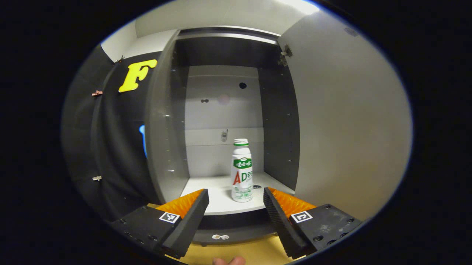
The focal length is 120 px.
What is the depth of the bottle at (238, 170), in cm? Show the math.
True size: about 5.8 cm
Edges: (230, 170), (253, 170)
Size in the image = 253 - 230 = 23 px
Depth = focal length * true size / size in the image = 120 * 5.8 / 23 = 30.3 cm
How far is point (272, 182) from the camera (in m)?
0.405
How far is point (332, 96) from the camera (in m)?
0.158
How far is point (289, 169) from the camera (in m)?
0.343
